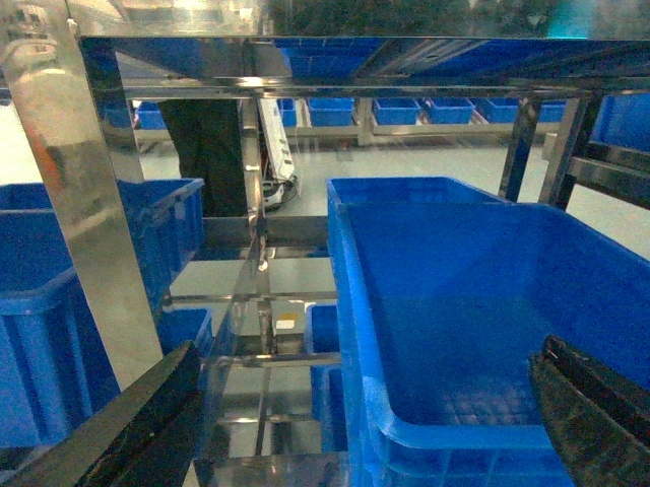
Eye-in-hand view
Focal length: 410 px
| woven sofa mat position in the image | not in the image |
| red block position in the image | not in frame |
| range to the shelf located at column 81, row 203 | 0.22 m |
